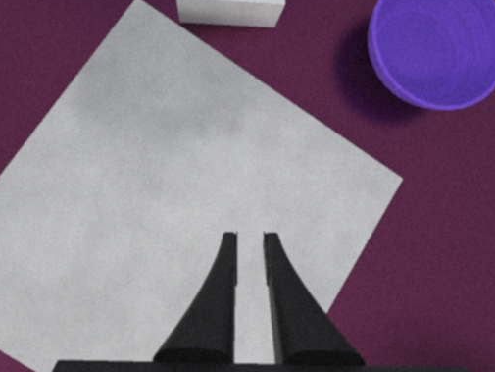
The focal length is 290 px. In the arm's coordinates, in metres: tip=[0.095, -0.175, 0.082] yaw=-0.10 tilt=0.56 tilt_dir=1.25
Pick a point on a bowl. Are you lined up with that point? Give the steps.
Bowl: pixel (438, 39)
Going straight down, the gripper lands at: (235, 220)
Offset right in the image ≈ 0.189 m
Offset up in the image ≈ 0.156 m
Image right, in the arm's axes = (cos(yaw), sin(yaw)) = (cos(-0.10), sin(-0.10)) = (0.995, -0.100)
Image up, in the arm's axes = (-sin(yaw), cos(yaw)) = (0.100, 0.995)
Move = offset right × image right + offset up × image up = 0.189 × (0.995, -0.100) + 0.156 × (0.100, 0.995) = (0.204, 0.136) m
New position = tip + move = (0.095, -0.175) + (0.204, 0.136) = (0.299, -0.039) m
Distance to move = √(0.204² + 0.136²) = 0.245 m
Lined up (within 0.02 m)? 0.245 ≥ 0.02, so no
